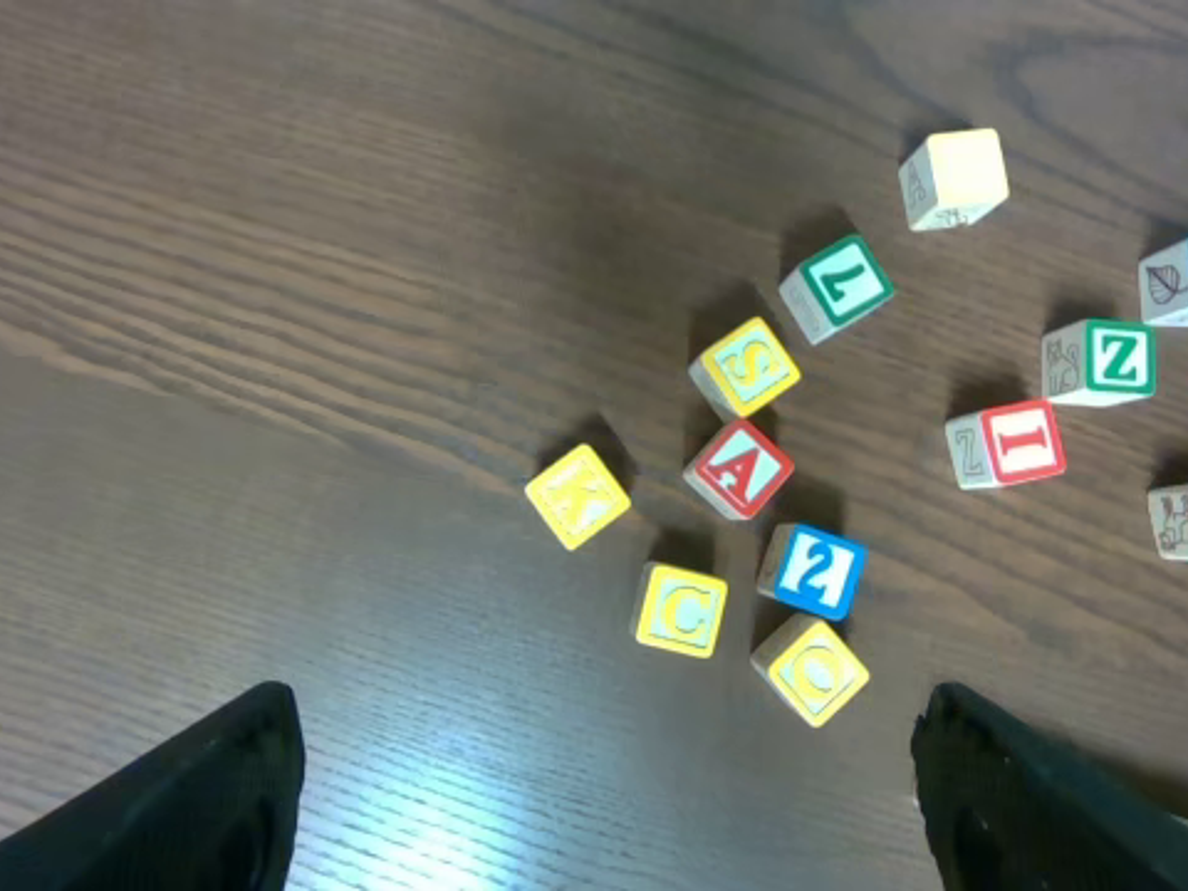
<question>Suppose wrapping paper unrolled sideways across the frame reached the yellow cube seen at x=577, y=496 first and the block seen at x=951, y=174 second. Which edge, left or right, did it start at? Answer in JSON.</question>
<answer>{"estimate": "left"}</answer>
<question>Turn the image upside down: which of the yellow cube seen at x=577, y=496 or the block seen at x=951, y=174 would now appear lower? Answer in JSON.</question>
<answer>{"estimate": "the block"}</answer>
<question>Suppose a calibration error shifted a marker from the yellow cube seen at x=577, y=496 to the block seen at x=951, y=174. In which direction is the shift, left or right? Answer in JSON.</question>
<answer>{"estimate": "right"}</answer>
